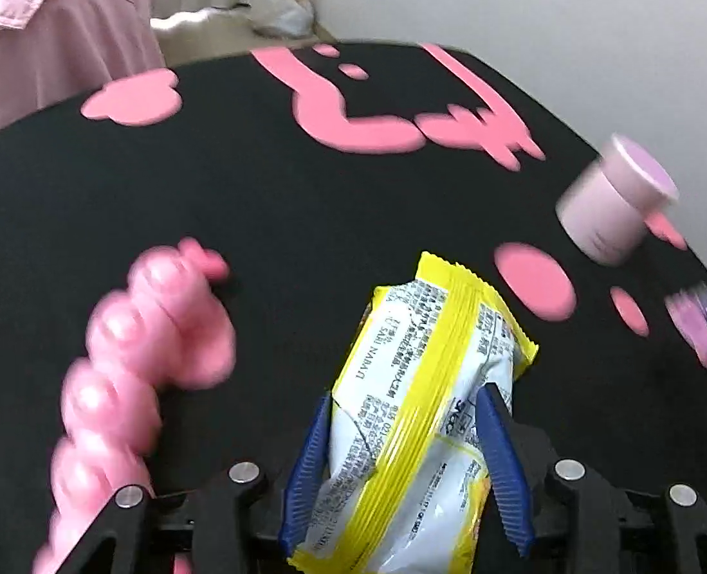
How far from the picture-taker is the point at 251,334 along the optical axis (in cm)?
14.4

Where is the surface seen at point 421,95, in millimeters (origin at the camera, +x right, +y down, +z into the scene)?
(50, -151, 281)

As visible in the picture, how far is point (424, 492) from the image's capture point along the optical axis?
4.04 inches

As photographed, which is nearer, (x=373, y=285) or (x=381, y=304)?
(x=381, y=304)

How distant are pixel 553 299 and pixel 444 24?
0.954 m

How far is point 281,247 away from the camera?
0.557 feet

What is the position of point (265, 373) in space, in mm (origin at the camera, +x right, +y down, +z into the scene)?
(-32, 30, 136)

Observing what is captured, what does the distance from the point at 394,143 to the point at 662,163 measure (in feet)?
1.793

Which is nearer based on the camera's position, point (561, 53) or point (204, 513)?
point (204, 513)

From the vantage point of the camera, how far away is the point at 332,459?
105 millimetres

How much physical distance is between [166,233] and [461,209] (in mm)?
151

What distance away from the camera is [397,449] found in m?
0.106

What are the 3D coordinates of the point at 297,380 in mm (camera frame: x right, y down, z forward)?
(-20, 33, 137)

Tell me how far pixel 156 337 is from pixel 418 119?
0.727 feet

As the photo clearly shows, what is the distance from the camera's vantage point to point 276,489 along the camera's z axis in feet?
0.245

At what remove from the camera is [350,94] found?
0.260 meters

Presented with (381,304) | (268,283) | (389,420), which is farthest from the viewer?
(268,283)

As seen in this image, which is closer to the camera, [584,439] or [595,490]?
[595,490]

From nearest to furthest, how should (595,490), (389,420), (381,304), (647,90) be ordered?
(595,490)
(389,420)
(381,304)
(647,90)

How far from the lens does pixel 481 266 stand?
0.610 feet

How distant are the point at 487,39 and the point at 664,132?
0.469 metres

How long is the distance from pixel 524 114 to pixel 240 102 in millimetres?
244

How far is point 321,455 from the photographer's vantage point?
0.100 meters
